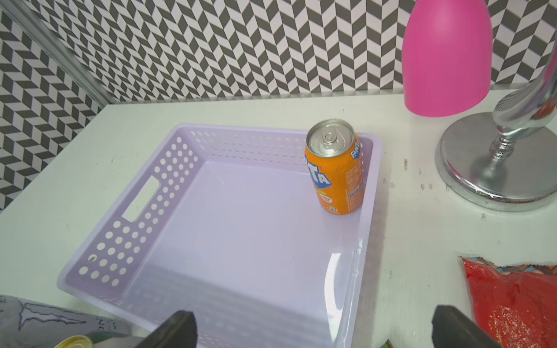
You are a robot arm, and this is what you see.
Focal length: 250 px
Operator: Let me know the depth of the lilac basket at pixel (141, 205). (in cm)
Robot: 44.2 centimeters
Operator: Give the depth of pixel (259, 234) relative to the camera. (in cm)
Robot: 35.0 centimeters
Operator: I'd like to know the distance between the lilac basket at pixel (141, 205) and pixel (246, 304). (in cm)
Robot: 26.1 centimeters
